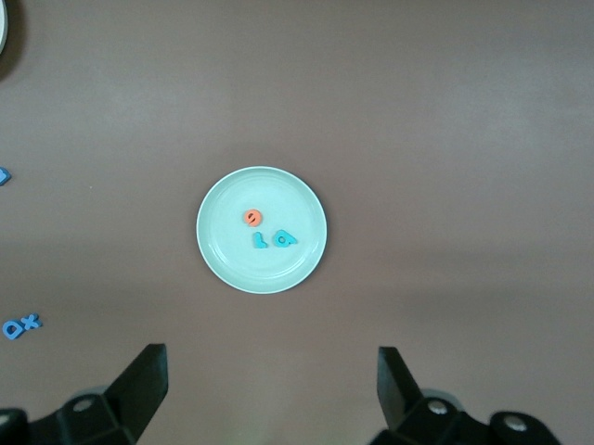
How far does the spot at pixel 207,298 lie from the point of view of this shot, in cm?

59.2 cm

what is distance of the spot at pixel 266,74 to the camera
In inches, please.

20.9 in

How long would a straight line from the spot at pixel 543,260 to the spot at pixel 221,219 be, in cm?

51.5 cm

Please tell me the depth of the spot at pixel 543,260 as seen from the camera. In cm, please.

56.8 cm

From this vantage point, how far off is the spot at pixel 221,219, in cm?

56.0 cm

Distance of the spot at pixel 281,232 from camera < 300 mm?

No

